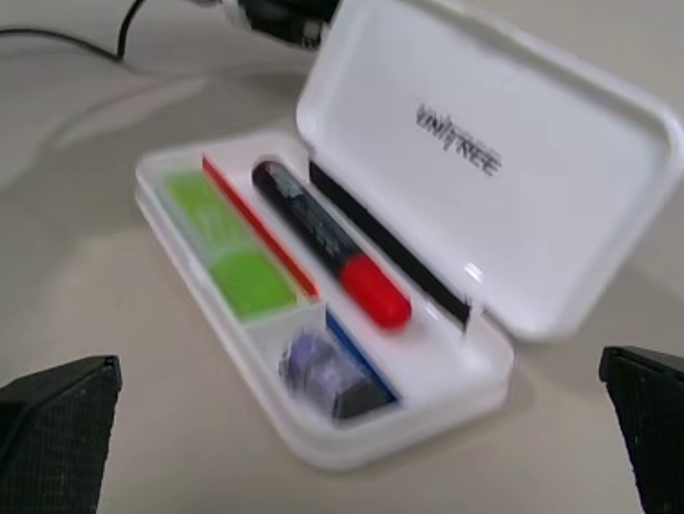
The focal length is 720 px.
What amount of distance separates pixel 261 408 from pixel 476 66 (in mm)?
164

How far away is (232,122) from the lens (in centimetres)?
42.2

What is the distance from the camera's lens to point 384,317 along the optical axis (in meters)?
0.265

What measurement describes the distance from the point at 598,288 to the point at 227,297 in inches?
5.21

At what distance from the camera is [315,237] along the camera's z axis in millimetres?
300

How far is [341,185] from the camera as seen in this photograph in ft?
1.113

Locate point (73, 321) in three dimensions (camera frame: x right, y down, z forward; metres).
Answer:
(-0.107, 0.025, 0.276)

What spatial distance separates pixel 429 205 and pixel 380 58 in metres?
0.080

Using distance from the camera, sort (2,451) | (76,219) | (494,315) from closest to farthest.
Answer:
(2,451)
(494,315)
(76,219)

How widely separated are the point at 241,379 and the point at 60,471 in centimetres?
18.0

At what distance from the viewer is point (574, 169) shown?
0.258 meters

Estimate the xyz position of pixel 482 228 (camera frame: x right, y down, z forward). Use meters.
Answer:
(0.055, -0.011, 0.284)

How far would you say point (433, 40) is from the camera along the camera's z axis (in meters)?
0.319

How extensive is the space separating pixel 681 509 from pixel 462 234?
0.213m

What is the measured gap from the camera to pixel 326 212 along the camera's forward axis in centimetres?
31.2

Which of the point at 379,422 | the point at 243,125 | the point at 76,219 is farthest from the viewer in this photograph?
the point at 243,125

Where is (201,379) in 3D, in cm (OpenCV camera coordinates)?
(-5.1, 4.4, 25.4)

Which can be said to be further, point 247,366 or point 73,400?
point 247,366

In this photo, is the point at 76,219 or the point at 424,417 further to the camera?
the point at 76,219

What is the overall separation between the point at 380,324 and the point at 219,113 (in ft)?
0.708

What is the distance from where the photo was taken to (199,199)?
0.320 meters

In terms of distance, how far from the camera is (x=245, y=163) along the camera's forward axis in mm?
359
